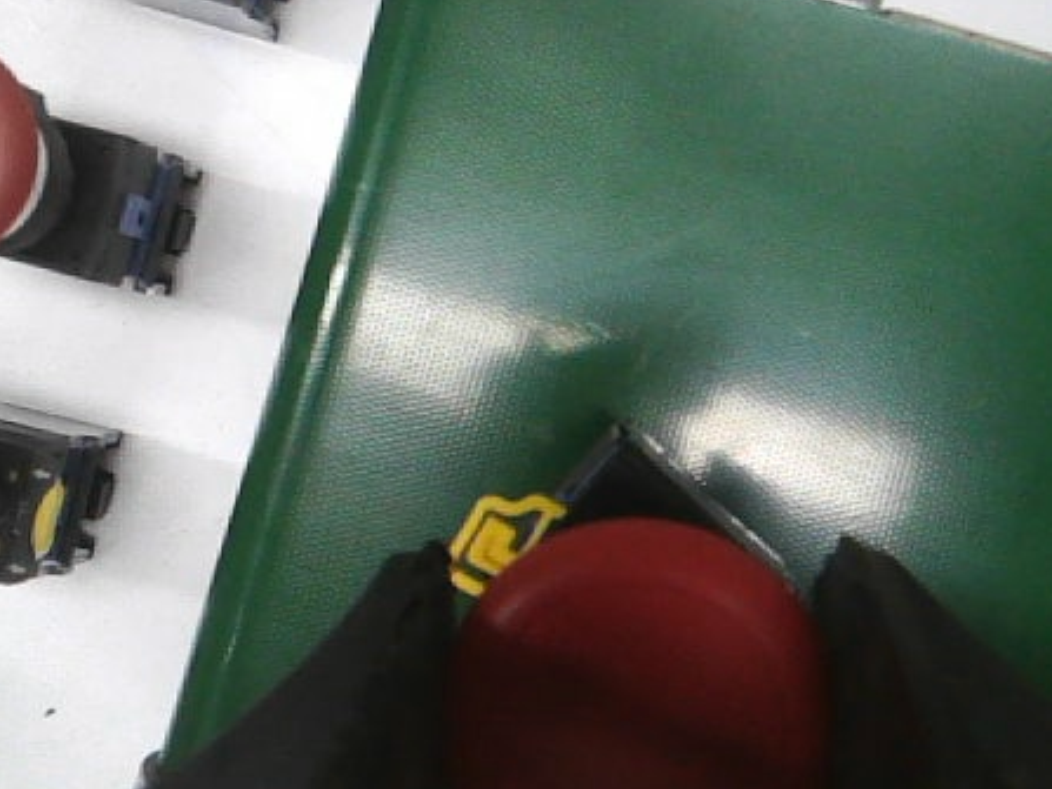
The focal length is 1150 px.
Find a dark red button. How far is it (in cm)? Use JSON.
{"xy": [638, 714], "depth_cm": 11.4}
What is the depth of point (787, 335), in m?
0.185
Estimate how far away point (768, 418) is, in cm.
18.5
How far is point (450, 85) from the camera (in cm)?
18.5
